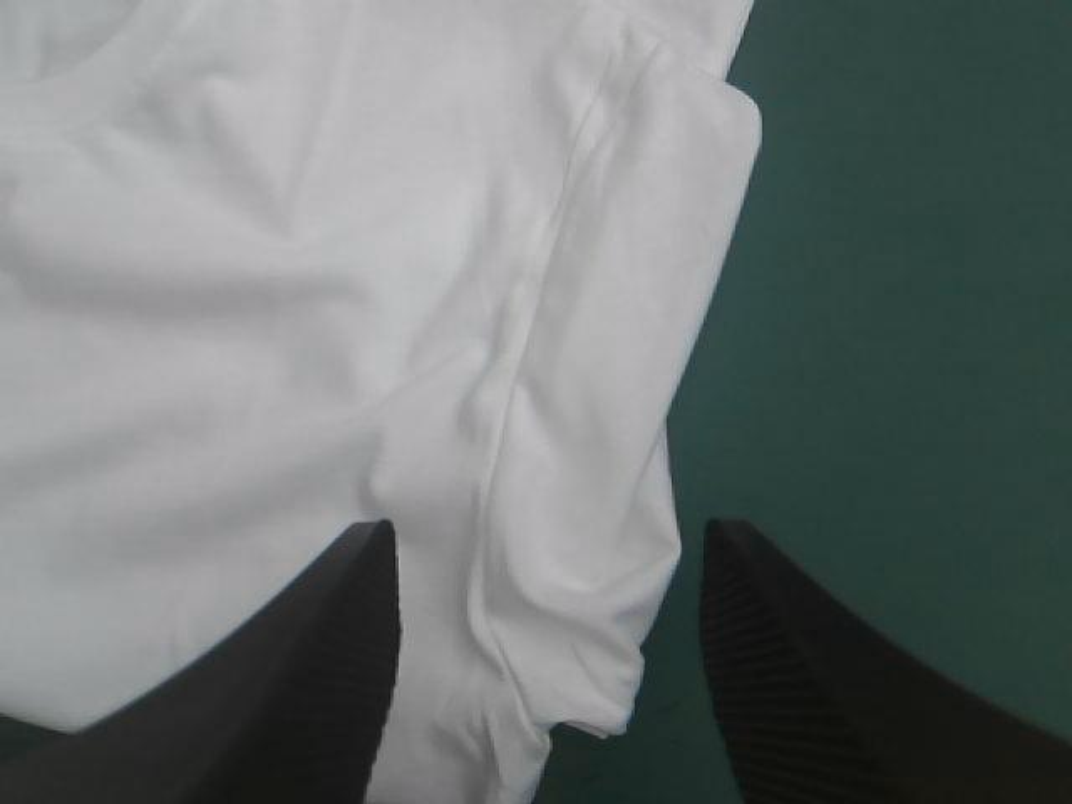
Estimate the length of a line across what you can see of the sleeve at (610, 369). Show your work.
True span ≈ 23.0 cm
Edge pixels: (542, 724), (674, 46)
Span in pixels = √((674 − 542)² + (724 − 46)²) = 691 px
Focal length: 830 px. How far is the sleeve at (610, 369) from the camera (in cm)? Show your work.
Depth = focal length × true span ÷ span in pixels = 830 × 23.0 ÷ 691 = 27.6 cm
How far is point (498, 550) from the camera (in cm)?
26.5
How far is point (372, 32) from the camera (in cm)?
30.2
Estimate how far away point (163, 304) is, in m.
0.288
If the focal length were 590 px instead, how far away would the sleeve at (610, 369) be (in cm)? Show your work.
Depth = focal length × true span ÷ span in pixels = 590 × 23.0 ÷ 691 = 19.6 cm
